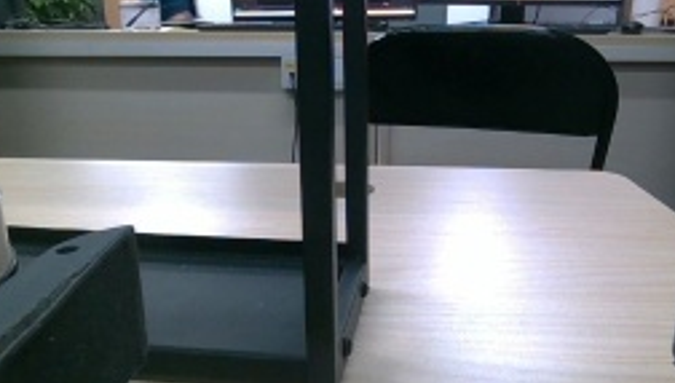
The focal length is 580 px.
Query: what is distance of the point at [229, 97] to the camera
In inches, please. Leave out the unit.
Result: 67.3
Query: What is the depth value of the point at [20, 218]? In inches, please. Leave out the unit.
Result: 19.7
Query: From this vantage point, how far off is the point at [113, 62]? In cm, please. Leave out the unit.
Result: 171.3
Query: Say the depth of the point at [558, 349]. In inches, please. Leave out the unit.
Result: 10.4
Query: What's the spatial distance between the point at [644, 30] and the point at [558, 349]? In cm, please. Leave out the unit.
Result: 165.7
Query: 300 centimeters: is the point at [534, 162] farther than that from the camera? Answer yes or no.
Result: No.
